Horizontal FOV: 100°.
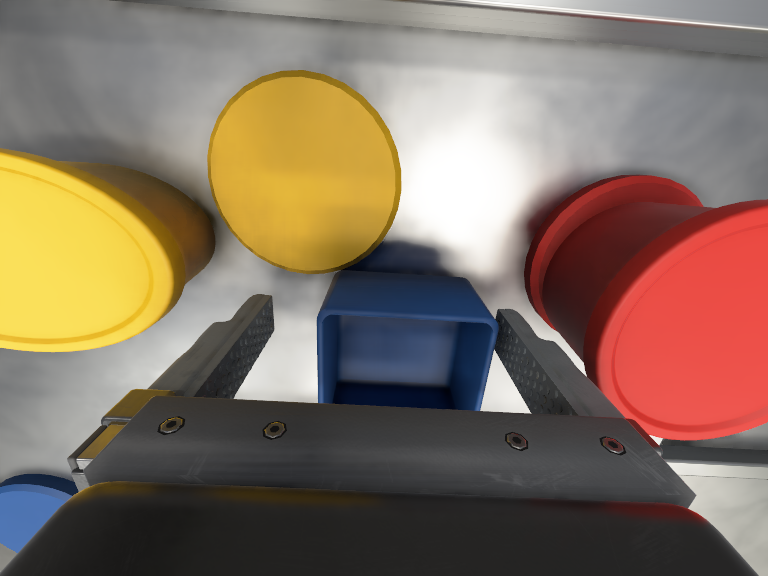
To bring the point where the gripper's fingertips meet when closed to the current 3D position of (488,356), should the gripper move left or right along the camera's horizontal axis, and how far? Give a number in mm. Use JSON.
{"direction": "right", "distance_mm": 44}

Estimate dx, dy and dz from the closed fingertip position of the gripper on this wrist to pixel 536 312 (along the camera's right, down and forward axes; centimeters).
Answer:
(8.6, -0.2, 2.0)

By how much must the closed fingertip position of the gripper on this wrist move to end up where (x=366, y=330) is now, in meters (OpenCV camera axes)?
(-0.010, 0.008, 0.021)

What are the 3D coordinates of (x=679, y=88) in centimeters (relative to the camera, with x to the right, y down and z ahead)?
(13.1, -8.9, 14.3)

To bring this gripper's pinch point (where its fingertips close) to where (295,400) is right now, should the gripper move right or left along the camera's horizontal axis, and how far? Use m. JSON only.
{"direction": "left", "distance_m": 0.058}

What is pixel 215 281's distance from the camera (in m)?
0.18

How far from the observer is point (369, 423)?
0.228 feet

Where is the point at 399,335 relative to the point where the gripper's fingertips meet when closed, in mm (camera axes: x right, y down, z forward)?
(8, 11, 22)

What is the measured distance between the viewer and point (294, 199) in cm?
15.0

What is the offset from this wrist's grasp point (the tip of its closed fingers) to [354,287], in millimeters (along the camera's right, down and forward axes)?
(-14, -16, -13)

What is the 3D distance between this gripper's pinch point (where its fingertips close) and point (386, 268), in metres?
0.03

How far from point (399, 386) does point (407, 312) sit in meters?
0.08

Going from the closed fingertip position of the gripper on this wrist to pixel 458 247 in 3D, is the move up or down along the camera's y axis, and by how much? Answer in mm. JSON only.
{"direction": "up", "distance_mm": 37}

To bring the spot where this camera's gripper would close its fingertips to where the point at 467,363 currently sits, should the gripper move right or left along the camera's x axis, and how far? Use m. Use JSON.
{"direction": "right", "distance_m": 0.042}

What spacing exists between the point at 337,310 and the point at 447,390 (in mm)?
103

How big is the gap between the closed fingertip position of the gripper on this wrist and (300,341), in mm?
60

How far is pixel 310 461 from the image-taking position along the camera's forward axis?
0.06 m

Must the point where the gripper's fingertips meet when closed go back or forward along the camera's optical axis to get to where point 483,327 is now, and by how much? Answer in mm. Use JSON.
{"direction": "back", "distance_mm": 20}

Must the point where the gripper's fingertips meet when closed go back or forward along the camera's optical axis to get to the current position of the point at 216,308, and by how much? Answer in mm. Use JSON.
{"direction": "forward", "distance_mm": 21}

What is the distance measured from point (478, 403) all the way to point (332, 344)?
75 mm
